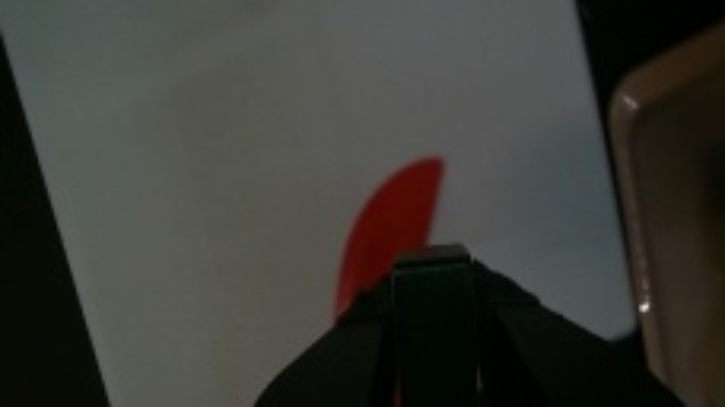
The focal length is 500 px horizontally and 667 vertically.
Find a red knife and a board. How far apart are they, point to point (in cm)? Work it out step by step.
Red knife: at (389, 230), depth ≈ 25.1 cm
Board: at (255, 55), depth ≈ 24.9 cm
Offset across the image ≈ 9.4 cm
Depth offset = 25.1 − 24.9 = 0.2 cm
Total distance = √(offset across the image² + depth offset²) = √(9.4² + 0.2²) = 9.4 cm
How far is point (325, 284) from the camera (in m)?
0.256
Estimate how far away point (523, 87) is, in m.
0.240
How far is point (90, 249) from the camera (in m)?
0.265
